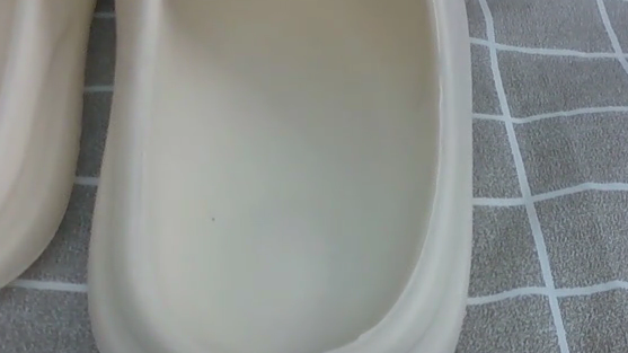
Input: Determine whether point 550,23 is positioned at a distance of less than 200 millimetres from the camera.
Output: No
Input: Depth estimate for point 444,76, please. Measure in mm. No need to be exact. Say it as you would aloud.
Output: Two hundred fifty-seven millimetres
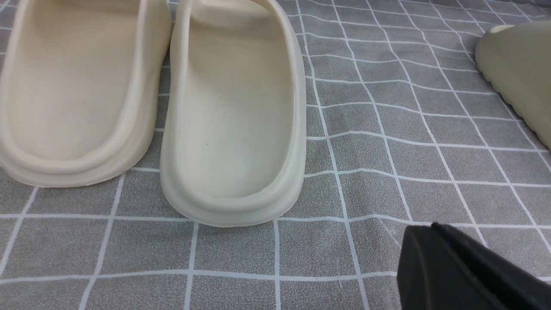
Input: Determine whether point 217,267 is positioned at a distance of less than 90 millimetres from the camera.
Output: No
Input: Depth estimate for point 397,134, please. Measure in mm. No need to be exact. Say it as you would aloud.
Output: Three hundred eight millimetres
